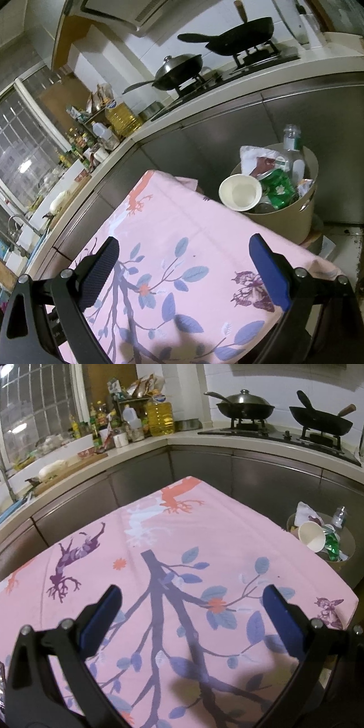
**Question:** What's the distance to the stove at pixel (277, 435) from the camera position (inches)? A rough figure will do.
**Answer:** 21

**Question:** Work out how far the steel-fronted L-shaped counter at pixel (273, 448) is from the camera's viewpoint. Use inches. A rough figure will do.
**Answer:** 19

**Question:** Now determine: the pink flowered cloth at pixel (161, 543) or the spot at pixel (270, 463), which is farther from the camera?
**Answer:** spot at pixel (270, 463)

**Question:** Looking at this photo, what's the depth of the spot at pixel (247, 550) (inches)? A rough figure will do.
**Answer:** 12

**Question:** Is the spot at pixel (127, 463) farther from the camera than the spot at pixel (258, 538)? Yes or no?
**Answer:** yes

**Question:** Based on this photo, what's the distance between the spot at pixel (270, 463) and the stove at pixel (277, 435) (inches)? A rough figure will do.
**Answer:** 7

